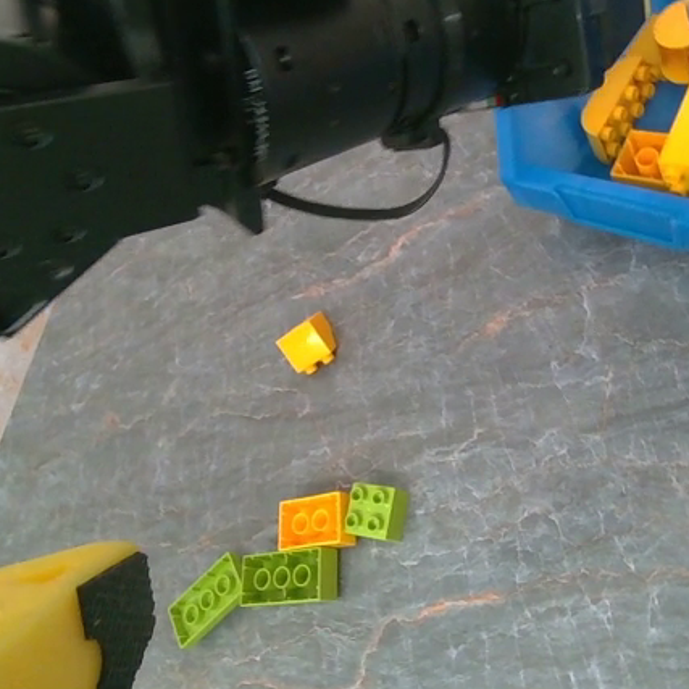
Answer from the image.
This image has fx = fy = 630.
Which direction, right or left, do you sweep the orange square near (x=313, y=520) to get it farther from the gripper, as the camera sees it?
left
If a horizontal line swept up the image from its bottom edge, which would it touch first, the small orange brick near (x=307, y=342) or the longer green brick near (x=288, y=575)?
the longer green brick
